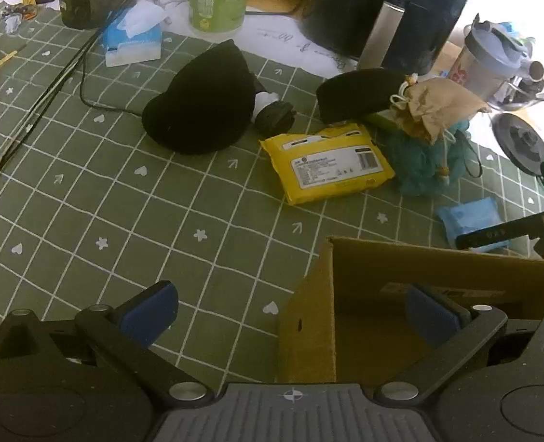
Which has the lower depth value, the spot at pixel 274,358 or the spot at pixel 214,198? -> The spot at pixel 274,358.
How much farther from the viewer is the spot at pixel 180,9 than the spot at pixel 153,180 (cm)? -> 15.7 centimeters.
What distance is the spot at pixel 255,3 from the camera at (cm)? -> 57.7 centimeters.
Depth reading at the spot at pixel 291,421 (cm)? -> 5.3 centimeters.
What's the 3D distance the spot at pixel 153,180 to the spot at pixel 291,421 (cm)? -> 36.4 centimeters.
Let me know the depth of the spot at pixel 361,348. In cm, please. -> 33.0 centimeters.
